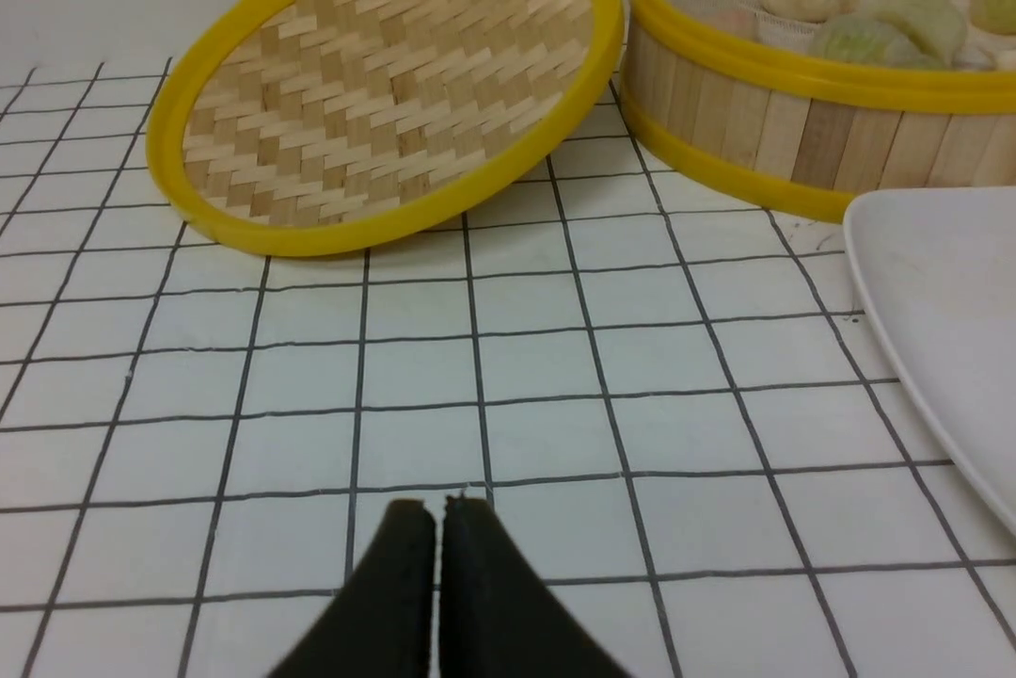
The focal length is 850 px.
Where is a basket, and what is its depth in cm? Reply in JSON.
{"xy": [794, 130], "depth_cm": 37.8}
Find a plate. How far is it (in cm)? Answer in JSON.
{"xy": [931, 236], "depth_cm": 36.0}
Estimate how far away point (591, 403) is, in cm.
32.0
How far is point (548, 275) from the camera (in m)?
0.380
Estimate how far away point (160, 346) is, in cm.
36.1
